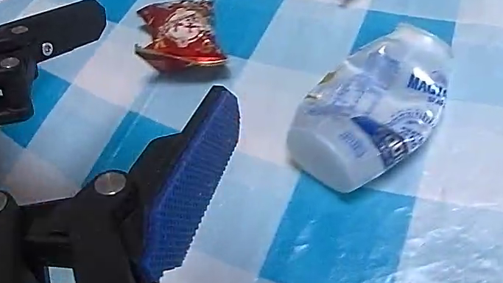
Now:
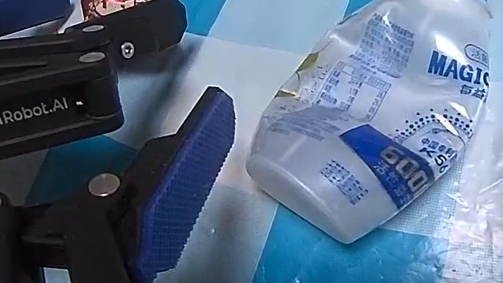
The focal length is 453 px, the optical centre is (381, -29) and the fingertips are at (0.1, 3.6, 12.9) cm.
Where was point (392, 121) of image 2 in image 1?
[383, 115]
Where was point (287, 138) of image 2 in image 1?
[317, 118]
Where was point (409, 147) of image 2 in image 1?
[393, 130]
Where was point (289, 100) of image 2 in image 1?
[315, 100]
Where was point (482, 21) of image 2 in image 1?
[446, 59]
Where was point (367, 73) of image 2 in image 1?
[367, 86]
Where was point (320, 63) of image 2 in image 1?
[336, 79]
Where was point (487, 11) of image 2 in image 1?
[449, 53]
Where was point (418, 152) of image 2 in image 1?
[399, 133]
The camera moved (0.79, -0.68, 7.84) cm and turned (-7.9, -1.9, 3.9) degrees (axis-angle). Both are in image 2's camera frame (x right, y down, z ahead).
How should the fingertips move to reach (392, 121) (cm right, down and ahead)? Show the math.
Same point in image 1: (383, 115)
Lens distortion: small
Without the rotation = (383, 115) rotated by (7.9, 1.9, -3.9) degrees = (405, 48)
Shift in y = 48 − 121 = -73 px
Pixels from centre = 48 − (-29) = 77 px
Depth = (focal length × move down − pixels from centre × move ahead) ÷ shift = (453 × (-0.68) − 77 × 7.84) ÷ (-73) = (-308.04 − 603.68) ÷ (-73) = -911.72 ÷ (-73) = 12.5 cm
Right of the camera ≈ 0.3 cm
Down from the camera ≈ 4.3 cm
From the fingertips = (right, down, depth) − fingertips = (0.3, 4.3, 12.5) − (0.1, 3.6, 12.9) = (0.2, 0.7, -0.4) cm
If I closed now, would that point be between the fingertips? yes
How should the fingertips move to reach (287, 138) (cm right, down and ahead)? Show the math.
Same point in image 1: (317, 118)
Lens distortion: large, but it mostly cancels out here
Without the rotation = (317, 118) rotated by (7.9, 1.9, -3.9) degrees = (342, 54)
Shift in y = 54 − 138 = -84 px
Pixels from centre = 54 − (-29) = 83 px
Depth = (focal length × move down − pixels from centre × move ahead) ÷ shift = (453 × (-0.68) − 83 × 7.84) ÷ (-84) = (-308.04 − 650.72) ÷ (-84) = -958.76 ÷ (-84) = 11.4 cm
Right of the camera ≈ -2.5 cm
Down from the camera ≈ 4.5 cm
From the fingertips = (right, down, depth) − fingertips = (-2.5, 4.5, 11.4) − (0.1, 3.6, 12.9) = (-2.6, 0.9, -1.5) cm
If I closed now, would that point be between the fingertips? maybe
